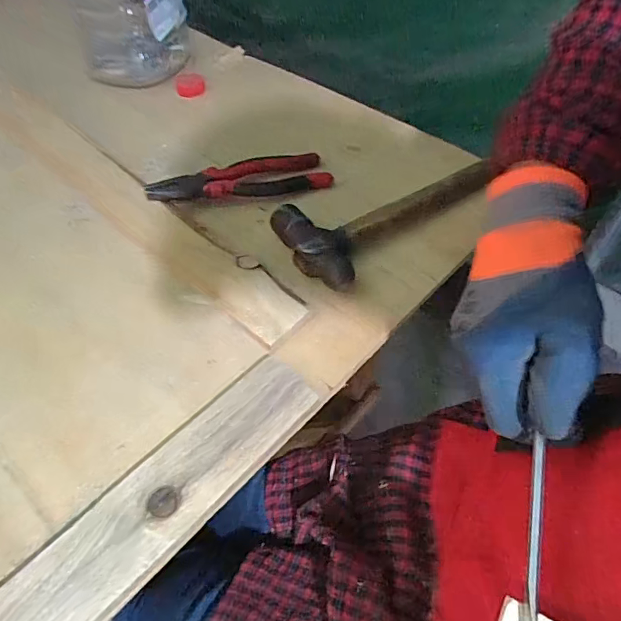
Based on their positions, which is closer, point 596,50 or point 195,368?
point 596,50

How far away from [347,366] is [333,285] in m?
0.076

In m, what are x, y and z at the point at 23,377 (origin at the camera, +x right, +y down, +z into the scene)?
(-0.236, 0.056, 0.382)

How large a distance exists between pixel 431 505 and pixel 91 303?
35.0 cm

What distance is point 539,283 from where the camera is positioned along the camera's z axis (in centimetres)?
24.9

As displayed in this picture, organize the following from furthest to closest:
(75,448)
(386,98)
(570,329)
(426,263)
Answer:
(386,98), (426,263), (75,448), (570,329)

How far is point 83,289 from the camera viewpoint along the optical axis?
43.6cm

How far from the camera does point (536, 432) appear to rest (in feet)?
0.818

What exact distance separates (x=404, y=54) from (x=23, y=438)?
80.6 centimetres

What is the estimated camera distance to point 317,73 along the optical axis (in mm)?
1031

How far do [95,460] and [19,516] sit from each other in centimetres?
5.5

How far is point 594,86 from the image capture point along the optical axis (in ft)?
0.882

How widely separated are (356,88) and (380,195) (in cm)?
58.8

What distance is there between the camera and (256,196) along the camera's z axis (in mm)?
488

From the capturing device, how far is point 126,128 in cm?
56.6

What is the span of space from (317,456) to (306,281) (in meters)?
0.194

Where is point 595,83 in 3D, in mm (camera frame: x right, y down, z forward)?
(165, -131, 268)

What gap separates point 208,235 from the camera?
1.502 feet

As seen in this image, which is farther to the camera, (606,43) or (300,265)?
(300,265)

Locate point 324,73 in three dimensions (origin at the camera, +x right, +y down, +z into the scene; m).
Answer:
(0.030, -0.515, 1.008)

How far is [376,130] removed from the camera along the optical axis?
555 millimetres

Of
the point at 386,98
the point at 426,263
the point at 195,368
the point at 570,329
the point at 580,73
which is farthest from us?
the point at 386,98
